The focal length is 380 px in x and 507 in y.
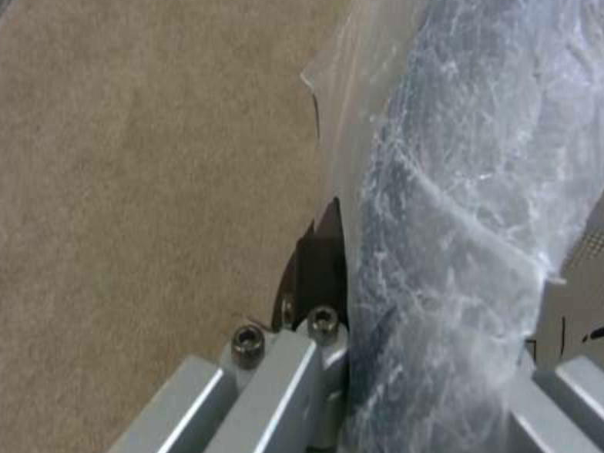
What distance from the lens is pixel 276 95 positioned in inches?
19.63

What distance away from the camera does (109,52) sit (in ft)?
1.578

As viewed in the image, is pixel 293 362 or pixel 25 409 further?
pixel 25 409

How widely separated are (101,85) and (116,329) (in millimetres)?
230

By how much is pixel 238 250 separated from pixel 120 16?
0.963 feet

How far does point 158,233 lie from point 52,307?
112 millimetres

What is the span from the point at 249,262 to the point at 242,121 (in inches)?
5.59

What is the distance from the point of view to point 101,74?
1.540ft

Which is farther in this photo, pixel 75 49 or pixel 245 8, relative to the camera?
pixel 245 8

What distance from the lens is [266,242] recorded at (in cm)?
43.1

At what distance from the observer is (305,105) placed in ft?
1.640

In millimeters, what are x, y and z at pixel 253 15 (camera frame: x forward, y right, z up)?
(537, -66, 224)

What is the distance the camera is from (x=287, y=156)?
1.547 feet

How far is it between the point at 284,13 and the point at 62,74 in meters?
0.294

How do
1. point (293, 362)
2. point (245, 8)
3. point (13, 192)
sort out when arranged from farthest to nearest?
point (245, 8) > point (13, 192) > point (293, 362)

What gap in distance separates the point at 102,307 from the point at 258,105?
252mm

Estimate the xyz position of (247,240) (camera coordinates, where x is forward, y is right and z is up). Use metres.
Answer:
(0.427, -0.059, -0.012)

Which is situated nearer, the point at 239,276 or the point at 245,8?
the point at 239,276

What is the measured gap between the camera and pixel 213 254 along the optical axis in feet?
1.368

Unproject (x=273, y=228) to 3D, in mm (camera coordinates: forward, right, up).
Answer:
(437, -32, -2)

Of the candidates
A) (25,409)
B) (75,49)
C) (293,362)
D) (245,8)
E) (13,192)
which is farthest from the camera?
(245,8)

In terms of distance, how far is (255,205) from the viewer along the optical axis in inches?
17.44

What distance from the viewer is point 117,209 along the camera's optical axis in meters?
0.417
